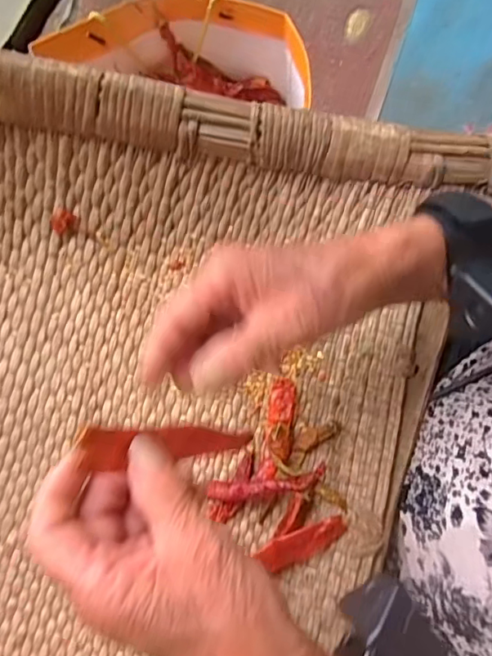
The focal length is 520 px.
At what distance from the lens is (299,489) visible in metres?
0.329

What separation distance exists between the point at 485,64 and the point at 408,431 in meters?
0.734

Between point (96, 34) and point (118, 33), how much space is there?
0.078 feet

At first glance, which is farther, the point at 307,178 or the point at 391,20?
the point at 391,20

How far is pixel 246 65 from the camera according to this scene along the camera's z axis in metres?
0.606

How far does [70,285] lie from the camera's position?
0.395 meters

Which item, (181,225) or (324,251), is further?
(181,225)

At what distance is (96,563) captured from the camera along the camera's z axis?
0.210 m

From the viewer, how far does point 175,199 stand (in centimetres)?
38.4

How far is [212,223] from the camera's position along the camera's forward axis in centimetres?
38.9

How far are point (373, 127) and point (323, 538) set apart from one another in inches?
10.73

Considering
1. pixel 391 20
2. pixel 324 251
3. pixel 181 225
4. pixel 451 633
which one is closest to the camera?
pixel 324 251

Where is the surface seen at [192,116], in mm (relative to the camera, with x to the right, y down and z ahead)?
(-36, -141, 348)

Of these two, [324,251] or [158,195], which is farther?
[158,195]

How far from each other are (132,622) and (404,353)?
238 millimetres

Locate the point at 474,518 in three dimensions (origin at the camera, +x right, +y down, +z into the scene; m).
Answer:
(0.122, 0.102, 0.279)

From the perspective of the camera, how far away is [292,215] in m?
0.385

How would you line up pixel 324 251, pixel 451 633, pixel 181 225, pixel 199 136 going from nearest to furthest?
pixel 324 251 < pixel 451 633 < pixel 199 136 < pixel 181 225

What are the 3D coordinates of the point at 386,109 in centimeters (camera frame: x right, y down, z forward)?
(23.4, -36.5, 87.3)

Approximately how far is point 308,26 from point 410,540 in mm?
827

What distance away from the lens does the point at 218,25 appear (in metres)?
0.559

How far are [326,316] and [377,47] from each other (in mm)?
787

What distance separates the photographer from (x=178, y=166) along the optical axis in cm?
37.3
